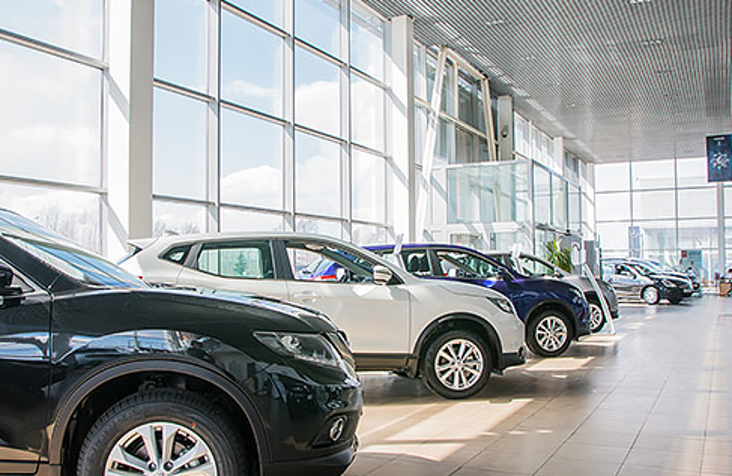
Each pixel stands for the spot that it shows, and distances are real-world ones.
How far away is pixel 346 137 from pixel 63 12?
22.9 ft

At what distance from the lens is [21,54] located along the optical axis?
9.02 meters

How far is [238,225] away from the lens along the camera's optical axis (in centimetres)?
1230

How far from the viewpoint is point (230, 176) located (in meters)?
12.2

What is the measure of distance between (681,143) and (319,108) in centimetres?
2323

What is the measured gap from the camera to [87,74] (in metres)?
9.85

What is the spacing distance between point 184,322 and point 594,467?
270cm

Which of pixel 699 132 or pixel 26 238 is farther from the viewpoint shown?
pixel 699 132

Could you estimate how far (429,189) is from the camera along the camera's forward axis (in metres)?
19.2

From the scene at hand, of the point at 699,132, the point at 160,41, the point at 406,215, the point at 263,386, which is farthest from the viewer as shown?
the point at 699,132

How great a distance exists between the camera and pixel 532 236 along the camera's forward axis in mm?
19016

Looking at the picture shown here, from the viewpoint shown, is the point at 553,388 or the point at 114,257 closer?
the point at 553,388

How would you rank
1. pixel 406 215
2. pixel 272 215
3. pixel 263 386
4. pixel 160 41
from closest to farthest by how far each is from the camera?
1. pixel 263 386
2. pixel 160 41
3. pixel 272 215
4. pixel 406 215

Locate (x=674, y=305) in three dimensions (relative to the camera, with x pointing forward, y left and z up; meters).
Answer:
(22.60, -9.33, -2.06)

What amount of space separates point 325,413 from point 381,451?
73.5 inches

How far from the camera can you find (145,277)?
5814 millimetres

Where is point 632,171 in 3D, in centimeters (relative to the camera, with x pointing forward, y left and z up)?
(3912, -1389, 344)

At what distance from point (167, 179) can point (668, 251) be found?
108 ft

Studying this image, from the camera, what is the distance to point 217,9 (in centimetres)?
1208

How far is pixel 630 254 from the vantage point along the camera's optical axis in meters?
38.3

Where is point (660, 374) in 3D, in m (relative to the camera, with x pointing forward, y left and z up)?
(8.20, -3.25, -1.51)

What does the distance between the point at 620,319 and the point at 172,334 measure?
15.7m
